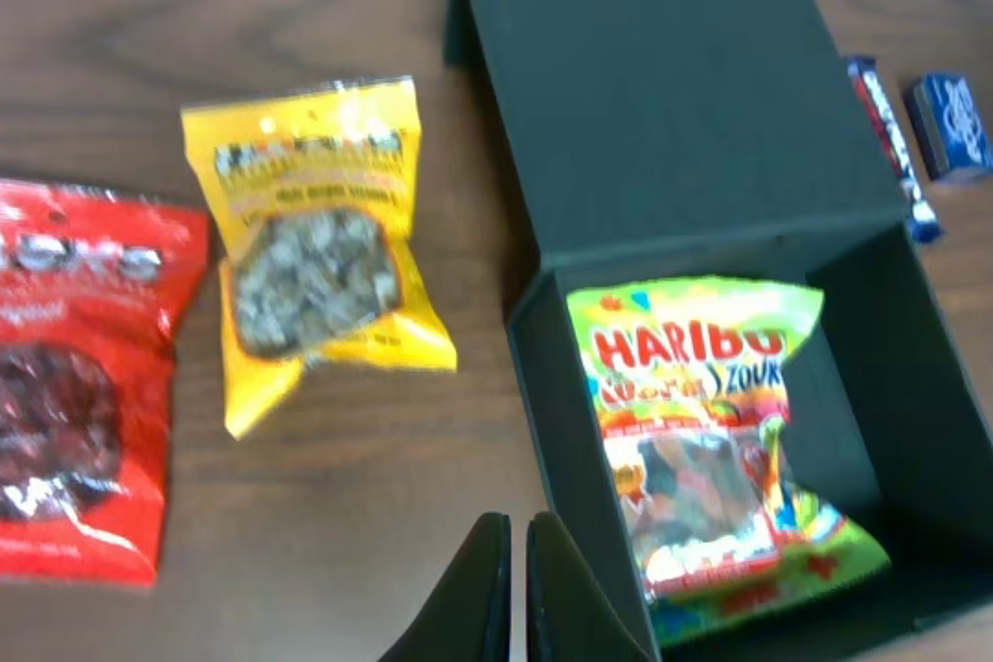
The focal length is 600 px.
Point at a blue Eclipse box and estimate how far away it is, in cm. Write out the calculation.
Position in the image: (938, 100)
Edge pixels: (931, 75), (966, 181)
Apparent size = sqrt((966 - 931)**2 + (181 - 75)**2) = 112 px
Actual size ~ 8.0 cm
Distance = focal length * actual size / apparent size = 600 * 8.0 / 112 = 42.9 cm
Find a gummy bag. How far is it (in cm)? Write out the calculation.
Position in the image: (745, 545)
Edge pixels: (689, 280), (772, 610)
Apparent size = sqrt((772 - 689)**2 + (610 - 280)**2) = 340 px
Actual size ~ 16.5 cm
Distance = focal length * actual size / apparent size = 600 * 16.5 / 340 = 29.1 cm
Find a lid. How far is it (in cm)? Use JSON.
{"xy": [688, 125], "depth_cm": 28.6}
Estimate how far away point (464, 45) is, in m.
0.35
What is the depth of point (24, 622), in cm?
24.1
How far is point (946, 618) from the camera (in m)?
0.24
